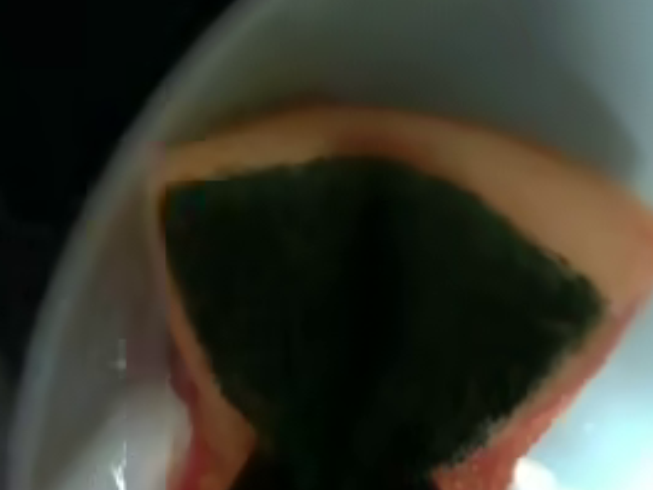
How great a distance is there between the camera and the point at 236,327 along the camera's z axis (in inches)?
3.43

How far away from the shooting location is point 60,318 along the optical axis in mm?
101

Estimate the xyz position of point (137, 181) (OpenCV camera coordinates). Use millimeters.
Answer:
(-22, -8, 95)

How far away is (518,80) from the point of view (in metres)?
0.091

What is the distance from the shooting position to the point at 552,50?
89 millimetres

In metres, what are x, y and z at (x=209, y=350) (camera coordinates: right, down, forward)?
(-0.013, 0.011, 0.087)

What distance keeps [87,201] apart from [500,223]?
49 mm

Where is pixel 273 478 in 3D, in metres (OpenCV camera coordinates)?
(-0.005, 0.024, 0.083)

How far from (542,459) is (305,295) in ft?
0.136

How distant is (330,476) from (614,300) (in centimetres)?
4.1

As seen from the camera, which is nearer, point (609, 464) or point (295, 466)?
point (295, 466)

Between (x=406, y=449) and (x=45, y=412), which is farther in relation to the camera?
(x=45, y=412)

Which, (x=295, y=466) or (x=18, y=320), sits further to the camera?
(x=18, y=320)

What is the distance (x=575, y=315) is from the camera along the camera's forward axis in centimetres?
9.4

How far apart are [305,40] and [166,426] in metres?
0.049

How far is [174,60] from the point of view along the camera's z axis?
0.091 meters

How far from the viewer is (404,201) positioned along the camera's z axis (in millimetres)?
89

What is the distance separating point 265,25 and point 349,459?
47 mm

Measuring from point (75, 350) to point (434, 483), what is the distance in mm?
47

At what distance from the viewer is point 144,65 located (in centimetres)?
9.1

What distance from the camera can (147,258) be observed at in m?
0.095
